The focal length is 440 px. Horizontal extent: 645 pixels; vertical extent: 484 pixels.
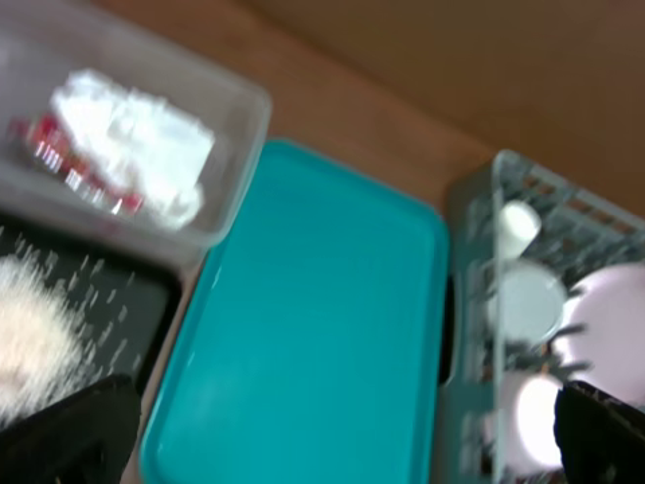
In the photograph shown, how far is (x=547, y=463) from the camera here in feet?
1.501

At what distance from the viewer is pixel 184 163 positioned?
0.490m

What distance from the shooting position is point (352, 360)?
51.1cm

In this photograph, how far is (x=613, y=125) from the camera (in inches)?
26.00

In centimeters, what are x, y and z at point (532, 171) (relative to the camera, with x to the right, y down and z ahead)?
(30.8, -10.3, 61.8)

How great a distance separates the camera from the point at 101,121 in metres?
0.451

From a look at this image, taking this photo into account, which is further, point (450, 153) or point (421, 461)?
point (450, 153)

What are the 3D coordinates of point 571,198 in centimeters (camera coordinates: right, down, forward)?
(38.7, -6.8, 65.1)

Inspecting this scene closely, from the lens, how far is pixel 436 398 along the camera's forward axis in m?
0.529

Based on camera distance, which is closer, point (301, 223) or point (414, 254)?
point (301, 223)

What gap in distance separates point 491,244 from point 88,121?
1.556ft

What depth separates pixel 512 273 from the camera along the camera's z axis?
0.531m

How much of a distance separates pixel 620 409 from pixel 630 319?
62.2 cm

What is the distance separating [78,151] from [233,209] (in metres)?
0.174

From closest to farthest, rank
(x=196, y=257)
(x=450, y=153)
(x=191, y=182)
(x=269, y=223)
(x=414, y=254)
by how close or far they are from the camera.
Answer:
(x=196, y=257)
(x=191, y=182)
(x=269, y=223)
(x=414, y=254)
(x=450, y=153)

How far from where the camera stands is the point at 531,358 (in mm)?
549

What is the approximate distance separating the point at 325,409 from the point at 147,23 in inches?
20.62

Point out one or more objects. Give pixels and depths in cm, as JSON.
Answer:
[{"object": "wrapper", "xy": [70, 167], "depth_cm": 42.3}, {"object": "napkin", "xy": [140, 133], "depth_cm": 46.8}]
